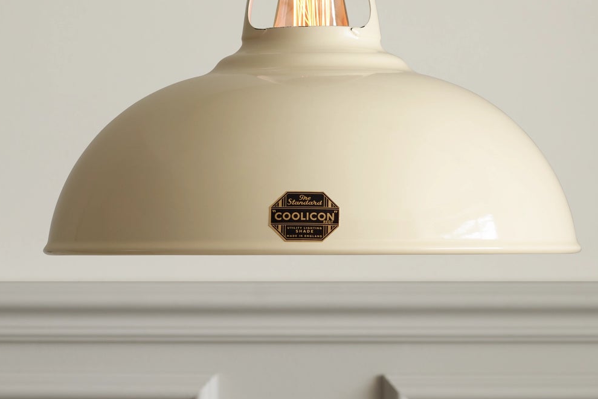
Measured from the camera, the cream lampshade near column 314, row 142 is 4.1 feet away.
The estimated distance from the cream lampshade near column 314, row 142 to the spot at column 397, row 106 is 0.2 feet.
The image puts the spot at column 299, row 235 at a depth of 4.0 feet.
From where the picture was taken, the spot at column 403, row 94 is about 4.2 feet away.
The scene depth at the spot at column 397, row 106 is 4.1 feet.
